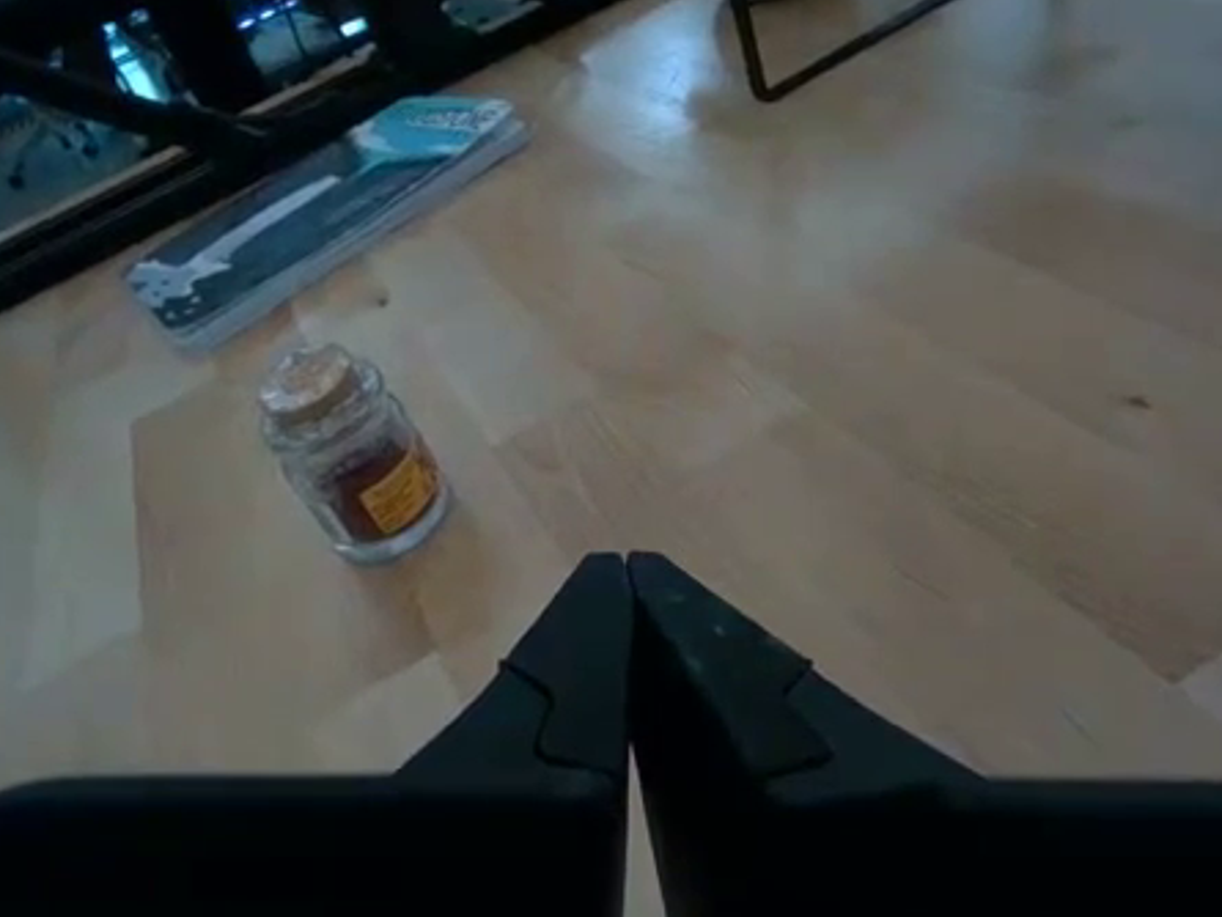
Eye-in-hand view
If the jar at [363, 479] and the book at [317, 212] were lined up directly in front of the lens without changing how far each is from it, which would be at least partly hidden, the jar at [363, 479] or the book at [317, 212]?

the book

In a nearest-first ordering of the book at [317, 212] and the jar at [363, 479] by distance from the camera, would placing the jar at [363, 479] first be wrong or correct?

correct

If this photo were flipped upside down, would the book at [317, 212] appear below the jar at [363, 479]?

yes

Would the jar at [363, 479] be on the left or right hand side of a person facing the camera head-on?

right

